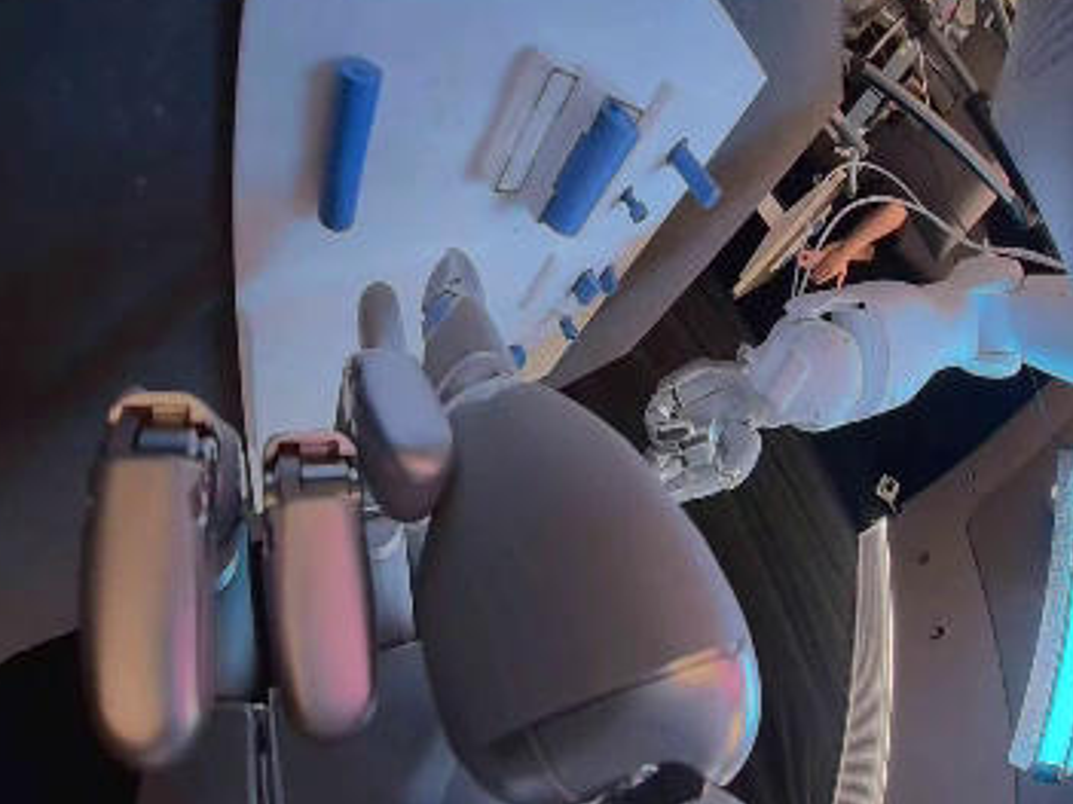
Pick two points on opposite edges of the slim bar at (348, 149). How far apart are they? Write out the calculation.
True size ≈ 5.0 cm
Opposite edges: (339, 231), (359, 58)
Size in pixels = √((359 - 339)² + (231 - 58)²) = 174 px
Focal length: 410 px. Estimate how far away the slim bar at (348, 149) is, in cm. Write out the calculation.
Distance = focal length × true size / size in pixels = 410 × 5.0 / 174 = 11.8 cm
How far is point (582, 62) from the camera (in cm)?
16.6
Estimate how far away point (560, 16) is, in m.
0.141
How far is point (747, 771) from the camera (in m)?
0.884
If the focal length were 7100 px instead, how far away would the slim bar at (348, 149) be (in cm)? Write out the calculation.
Distance = focal length × true size / size in pixels = 7100 × 5.0 / 174 = 204.0 cm
